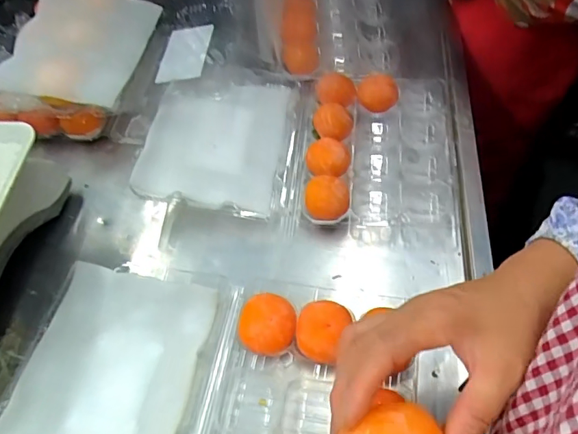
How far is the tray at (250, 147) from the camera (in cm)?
55.1
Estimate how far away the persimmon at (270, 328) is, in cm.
44.0
